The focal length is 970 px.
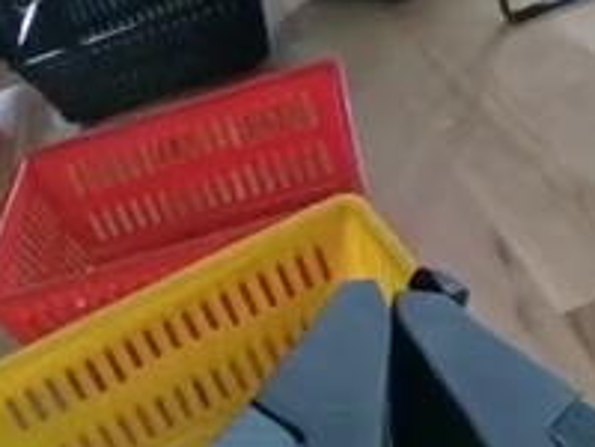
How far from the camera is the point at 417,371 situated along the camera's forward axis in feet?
0.280

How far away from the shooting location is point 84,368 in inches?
12.56

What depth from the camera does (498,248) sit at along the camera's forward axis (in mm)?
378

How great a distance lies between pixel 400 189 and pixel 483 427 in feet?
1.192

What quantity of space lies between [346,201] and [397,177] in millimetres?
116

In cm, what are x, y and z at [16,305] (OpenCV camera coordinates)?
(-10.1, 2.9, 35.1)

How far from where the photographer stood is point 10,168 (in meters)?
0.573

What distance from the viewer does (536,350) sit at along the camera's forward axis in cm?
33.1

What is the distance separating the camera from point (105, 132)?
0.433 meters

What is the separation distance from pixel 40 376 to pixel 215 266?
0.067 metres

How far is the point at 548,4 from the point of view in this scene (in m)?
0.526

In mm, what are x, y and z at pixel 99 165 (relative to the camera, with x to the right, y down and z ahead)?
(-90, -27, 438)

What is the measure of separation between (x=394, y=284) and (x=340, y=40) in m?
0.295

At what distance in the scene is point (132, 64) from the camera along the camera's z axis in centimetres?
56.3

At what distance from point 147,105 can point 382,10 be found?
155 mm

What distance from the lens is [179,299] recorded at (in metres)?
0.319

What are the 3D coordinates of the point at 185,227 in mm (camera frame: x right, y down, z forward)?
(-52, 1, 454)

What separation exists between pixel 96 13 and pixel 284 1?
137mm
